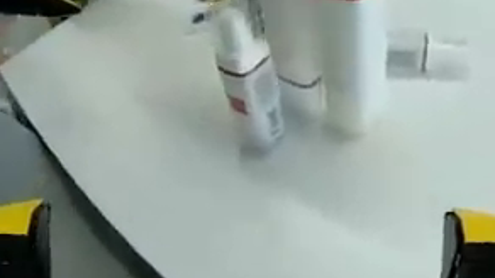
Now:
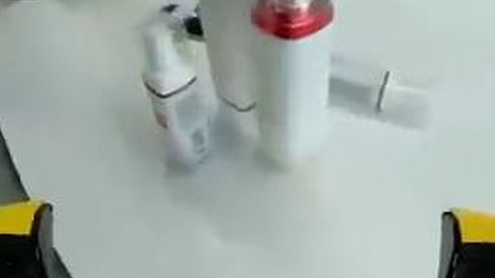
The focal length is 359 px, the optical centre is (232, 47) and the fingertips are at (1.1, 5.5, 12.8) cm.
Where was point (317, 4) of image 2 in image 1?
out of view
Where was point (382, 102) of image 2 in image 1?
[426, 63]
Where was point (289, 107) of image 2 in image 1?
[357, 71]
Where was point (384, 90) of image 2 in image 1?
[427, 51]
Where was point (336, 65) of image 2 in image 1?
[388, 31]
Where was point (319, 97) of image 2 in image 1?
[380, 59]
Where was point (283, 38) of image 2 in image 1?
out of view
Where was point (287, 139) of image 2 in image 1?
[357, 104]
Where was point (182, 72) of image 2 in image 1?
[256, 50]
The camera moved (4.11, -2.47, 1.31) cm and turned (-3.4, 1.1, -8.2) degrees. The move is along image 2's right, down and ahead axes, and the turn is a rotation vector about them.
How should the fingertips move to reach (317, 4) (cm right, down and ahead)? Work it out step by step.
Match in image 1: out of view, so can't triangulate
Estimated depth ≈ 18.5 cm
Right of the camera = (x - centre x) * depth / focal length = (317 - 232) * 18.5 / 359 = 4.4 cm
Down from the camera = (y - centre y) * depth / focal length = (4 - 47) * 18.5 / 359 = -2.2 cm
From the fingertips = (right, down, depth) - fingertips = (4.4, -2.2, 18.5) - (1.1, 5.5, 12.8) = (3.3, -7.7, 5.7) cm
Between the fingers? no
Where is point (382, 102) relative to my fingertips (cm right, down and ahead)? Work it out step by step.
Match in image 1: (426, 63)
Lens distortion: significant, but it mostly cancels in the depth
Without the rotation = (426, 63) rotated by (3.4, -1.1, 8.2) degrees = (414, 68)
Shift in y = 68 - 102 = -34 px
Pixels from centre = 68 - 47 = 21 px
Depth = (focal length * move down - pixels from centre * move ahead) / shift = (359 * (-2.47) - 21 * 1.31) / (-34) = (-886.73 - 27.51) / (-34) = -914.24 / (-34) = 26.9 cm
Right of the camera ≈ 12.0 cm
Down from the camera ≈ 4.4 cm
From the fingertips = (right, down, depth) - fingertips = (12.0, 4.4, 26.9) - (1.1, 5.5, 12.8) = (10.9, -1.1, 14.1) cm
Between the fingers? no
